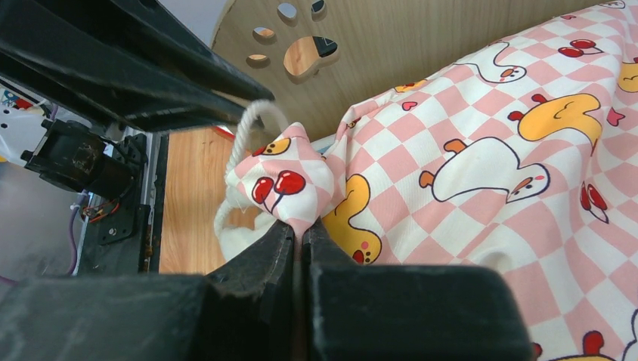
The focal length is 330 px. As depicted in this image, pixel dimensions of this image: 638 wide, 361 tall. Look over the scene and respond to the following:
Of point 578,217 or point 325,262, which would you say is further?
point 578,217

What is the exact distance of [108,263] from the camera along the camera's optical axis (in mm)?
485

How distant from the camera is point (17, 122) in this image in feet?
1.291

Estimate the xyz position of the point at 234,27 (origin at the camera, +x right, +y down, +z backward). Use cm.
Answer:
(-6.1, -11.0, -23.1)

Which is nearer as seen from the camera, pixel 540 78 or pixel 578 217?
pixel 578 217

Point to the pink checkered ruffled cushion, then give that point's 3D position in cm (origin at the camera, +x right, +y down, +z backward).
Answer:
(466,173), at (6.8, -0.3, -14.9)

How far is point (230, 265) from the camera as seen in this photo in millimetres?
86

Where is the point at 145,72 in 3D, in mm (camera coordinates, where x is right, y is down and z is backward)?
(-86, -54, -158)

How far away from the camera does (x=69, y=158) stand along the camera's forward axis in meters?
0.428

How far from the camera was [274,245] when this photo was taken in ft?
0.337

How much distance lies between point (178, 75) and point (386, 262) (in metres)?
0.139

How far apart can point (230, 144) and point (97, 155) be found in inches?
7.49

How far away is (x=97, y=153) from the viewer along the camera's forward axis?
1.514 ft

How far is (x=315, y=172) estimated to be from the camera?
133 mm

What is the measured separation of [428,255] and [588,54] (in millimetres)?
153

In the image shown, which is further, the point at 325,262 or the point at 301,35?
the point at 301,35

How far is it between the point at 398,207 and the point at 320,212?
0.039 m

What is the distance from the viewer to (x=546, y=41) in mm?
194
